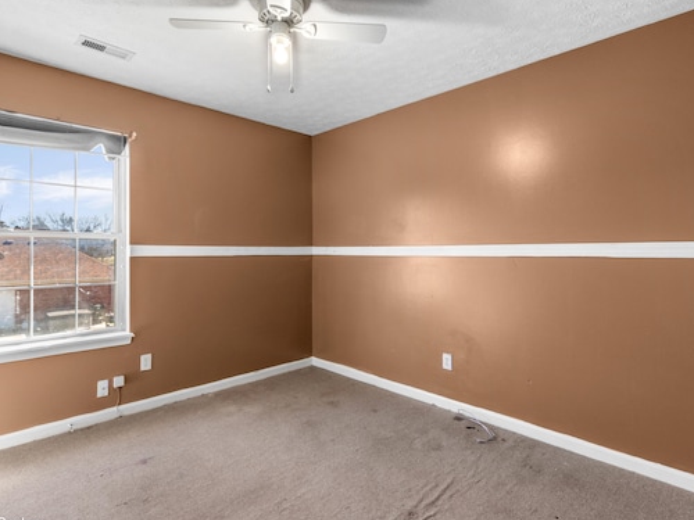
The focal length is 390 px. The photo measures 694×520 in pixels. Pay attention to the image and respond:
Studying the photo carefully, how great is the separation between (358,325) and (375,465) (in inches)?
63.8

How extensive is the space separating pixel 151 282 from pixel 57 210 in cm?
83

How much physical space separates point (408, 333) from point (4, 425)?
2972mm

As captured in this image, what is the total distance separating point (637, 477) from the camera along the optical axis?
7.38 feet

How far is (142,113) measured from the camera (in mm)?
3006

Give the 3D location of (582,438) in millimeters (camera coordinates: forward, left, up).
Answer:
(2496, -1468, -1119)

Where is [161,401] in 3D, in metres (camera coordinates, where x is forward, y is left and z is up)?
(3.13, 1.52, -1.16)

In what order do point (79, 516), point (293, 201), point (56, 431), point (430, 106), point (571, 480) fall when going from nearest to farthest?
point (79, 516) < point (571, 480) < point (56, 431) < point (430, 106) < point (293, 201)

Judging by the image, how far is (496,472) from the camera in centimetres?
230

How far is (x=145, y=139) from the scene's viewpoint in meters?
3.03

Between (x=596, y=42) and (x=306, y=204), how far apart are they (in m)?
2.78

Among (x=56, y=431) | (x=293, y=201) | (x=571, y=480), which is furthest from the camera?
(x=293, y=201)

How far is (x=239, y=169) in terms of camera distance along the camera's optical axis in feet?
11.9

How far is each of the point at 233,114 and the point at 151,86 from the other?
0.78 m

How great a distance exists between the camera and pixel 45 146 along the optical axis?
8.47ft

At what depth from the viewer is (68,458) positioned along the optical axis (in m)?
2.34

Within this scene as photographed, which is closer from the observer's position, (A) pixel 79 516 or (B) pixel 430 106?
(A) pixel 79 516

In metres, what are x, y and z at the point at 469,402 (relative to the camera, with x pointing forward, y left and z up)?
(3.05, -0.95, -1.11)

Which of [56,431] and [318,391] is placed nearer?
[56,431]

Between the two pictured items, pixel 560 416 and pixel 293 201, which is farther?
pixel 293 201

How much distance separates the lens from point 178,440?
2.59m

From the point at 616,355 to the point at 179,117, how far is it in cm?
361

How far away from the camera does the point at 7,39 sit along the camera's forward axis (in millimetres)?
2226
